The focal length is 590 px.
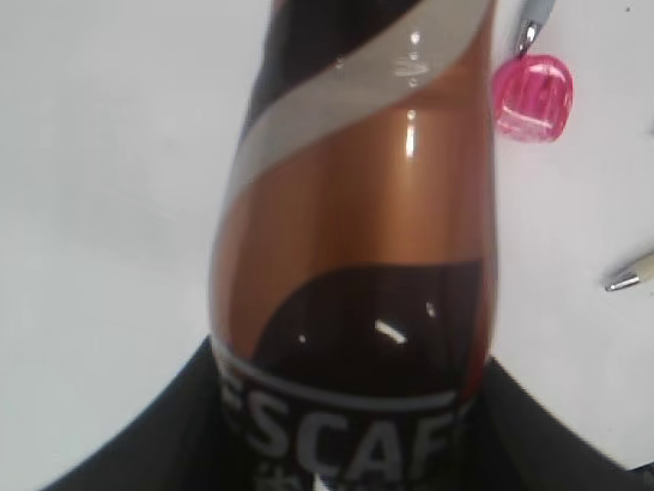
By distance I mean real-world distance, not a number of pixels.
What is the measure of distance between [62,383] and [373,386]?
0.27 meters

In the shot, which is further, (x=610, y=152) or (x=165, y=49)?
(x=610, y=152)

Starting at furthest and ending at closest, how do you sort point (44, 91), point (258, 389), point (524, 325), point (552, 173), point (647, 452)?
point (647, 452) > point (524, 325) > point (552, 173) > point (44, 91) > point (258, 389)

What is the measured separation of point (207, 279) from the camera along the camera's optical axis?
11.60 inches

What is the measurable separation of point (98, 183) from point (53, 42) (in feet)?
0.21

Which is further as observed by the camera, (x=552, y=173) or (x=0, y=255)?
(x=552, y=173)

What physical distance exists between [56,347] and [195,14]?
0.570 feet

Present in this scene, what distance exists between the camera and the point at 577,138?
0.976 ft

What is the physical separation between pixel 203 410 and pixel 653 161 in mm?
295

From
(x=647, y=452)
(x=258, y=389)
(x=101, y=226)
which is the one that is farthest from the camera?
(x=647, y=452)

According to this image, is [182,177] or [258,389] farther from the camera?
[182,177]

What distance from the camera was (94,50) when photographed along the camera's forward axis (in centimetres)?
25.8

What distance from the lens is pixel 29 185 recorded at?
0.890ft

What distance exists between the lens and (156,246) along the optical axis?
11.28 inches

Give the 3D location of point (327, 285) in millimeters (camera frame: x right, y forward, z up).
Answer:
(0, 80, -5)

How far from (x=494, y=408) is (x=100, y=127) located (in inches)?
9.19

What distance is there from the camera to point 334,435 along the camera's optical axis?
3.18 inches

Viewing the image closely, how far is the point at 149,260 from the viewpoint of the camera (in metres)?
0.29

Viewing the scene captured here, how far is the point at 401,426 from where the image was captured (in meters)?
0.08

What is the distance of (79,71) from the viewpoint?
0.26 meters

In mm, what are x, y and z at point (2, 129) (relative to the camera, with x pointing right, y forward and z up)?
(-144, 263, 52)

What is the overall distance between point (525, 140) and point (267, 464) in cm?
24.1

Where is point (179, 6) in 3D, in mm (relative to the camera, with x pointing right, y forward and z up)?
(-65, 257, 105)
